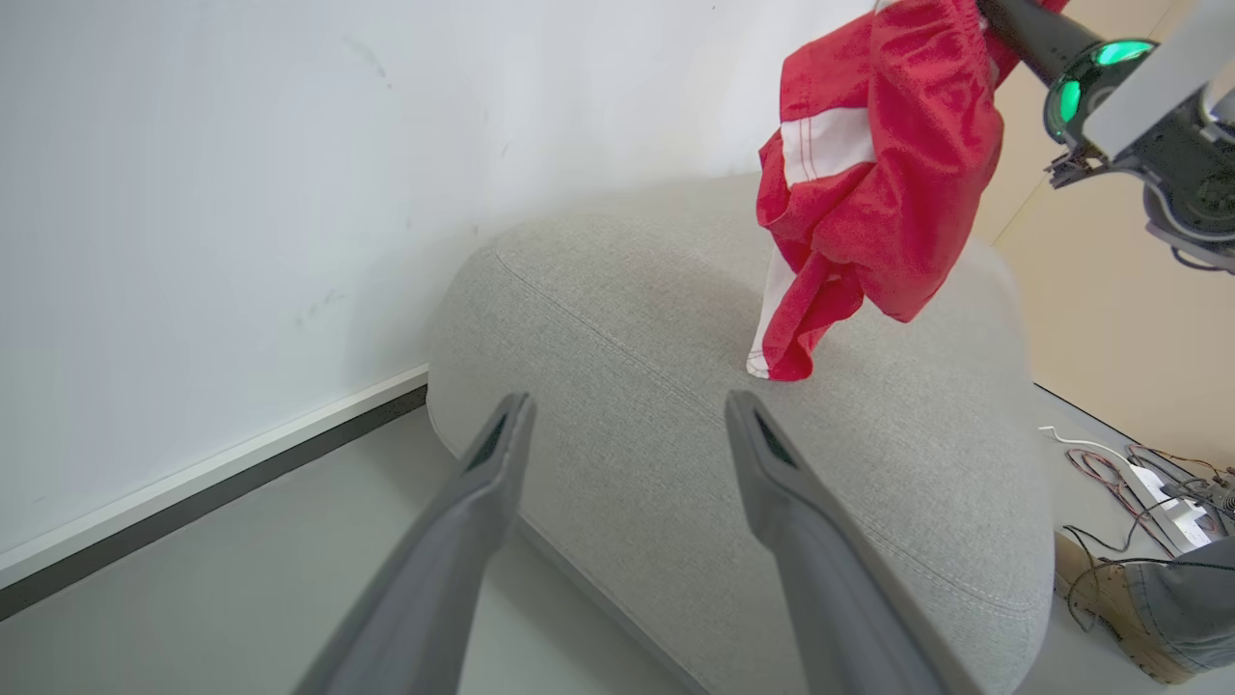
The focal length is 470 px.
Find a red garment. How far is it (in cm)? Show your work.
Pixel: (868, 223)
Edges: (763, 168), (976, 210)
Span in the image = sqrt((976 - 763)**2 + (210 - 168)**2) = 217 px
True span ~ 10.9 cm
Depth = focal length * true span / span in the image = 470 * 10.9 / 217 = 23.6 cm
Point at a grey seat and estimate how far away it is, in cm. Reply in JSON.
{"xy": [598, 317], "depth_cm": 38.1}
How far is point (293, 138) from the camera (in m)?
0.365
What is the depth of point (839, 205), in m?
0.253
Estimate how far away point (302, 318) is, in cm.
46.0
